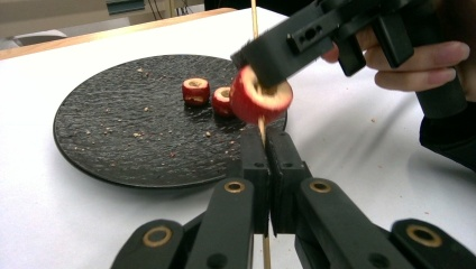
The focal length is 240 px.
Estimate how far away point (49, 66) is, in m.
0.306
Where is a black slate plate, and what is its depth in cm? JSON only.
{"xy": [131, 137], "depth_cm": 20.9}
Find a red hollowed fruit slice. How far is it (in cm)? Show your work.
Position in the image: (195, 86)
Endpoints: (182, 91), (209, 91)
Span in the image = 209 - 182 = 27 px
Physical span: about 2.7 cm
Distance = focal length * physical span / span in the image = 240 * 2.7 / 27 = 24.0 cm
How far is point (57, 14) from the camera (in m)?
1.170
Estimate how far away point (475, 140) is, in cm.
18.2
